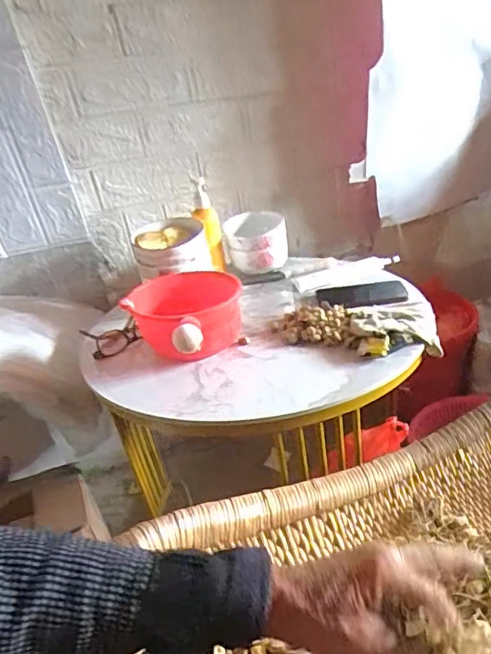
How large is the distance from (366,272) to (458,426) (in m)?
0.49

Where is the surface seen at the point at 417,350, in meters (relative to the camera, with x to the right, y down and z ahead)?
(0.266, 0.040, 0.813)

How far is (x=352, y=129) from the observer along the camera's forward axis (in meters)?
1.17

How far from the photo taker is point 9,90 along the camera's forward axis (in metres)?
1.03

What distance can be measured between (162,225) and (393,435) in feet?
1.93

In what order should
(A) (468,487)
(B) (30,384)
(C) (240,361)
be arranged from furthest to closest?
1. (B) (30,384)
2. (C) (240,361)
3. (A) (468,487)

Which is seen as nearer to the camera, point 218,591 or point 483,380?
point 218,591

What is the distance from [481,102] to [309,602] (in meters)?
1.44

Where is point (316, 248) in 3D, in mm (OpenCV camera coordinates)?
(181, -173, 1356)

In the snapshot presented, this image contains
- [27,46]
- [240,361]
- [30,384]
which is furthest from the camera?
[27,46]

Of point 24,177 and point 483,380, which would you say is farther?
point 483,380

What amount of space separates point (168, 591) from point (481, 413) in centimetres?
55.7

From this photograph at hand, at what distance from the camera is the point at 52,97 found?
1.15m

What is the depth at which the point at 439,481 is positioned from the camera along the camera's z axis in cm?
68.2

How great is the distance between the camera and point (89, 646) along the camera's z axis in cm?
32.6

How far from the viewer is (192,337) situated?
0.70 meters

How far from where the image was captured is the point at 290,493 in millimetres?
636

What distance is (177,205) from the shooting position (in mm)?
1194

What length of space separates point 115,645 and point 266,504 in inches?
12.09

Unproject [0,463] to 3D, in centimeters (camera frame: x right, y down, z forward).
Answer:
(-46.3, 27.9, 111.9)

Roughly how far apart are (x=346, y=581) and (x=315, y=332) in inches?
23.08

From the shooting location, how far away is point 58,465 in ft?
3.46

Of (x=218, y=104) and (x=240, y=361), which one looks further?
(x=218, y=104)
